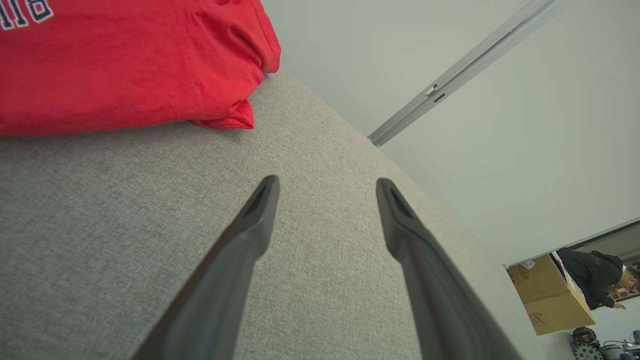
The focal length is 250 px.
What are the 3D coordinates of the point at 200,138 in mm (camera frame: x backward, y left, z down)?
(-200, 99, -28)

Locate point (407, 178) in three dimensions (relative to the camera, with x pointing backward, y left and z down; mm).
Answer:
(-492, -178, 11)

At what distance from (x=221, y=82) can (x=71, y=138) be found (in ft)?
0.338

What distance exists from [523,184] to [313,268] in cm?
96.5

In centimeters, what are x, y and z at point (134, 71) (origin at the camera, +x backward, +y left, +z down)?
(-14.0, 11.0, -6.0)

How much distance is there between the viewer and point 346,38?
626 mm

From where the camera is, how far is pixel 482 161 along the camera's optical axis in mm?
811

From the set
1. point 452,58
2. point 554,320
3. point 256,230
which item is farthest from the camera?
point 554,320

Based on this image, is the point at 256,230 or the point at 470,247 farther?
the point at 470,247

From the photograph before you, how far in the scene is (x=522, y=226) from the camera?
96.2cm

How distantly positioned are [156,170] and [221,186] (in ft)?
0.149

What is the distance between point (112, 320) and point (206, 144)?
129 mm

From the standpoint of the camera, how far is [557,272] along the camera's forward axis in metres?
0.966

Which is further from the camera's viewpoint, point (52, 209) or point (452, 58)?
point (452, 58)

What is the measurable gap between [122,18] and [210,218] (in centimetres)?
13.5

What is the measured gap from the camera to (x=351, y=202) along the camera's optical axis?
288mm

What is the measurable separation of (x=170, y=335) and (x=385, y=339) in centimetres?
22.3

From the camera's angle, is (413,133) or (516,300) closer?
(516,300)

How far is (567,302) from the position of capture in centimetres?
94.0

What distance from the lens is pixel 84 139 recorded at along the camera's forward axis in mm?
146

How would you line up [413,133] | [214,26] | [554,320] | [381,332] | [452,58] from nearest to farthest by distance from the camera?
[214,26] → [381,332] → [452,58] → [413,133] → [554,320]

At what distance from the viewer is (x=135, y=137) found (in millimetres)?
167

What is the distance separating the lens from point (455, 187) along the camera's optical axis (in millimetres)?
891
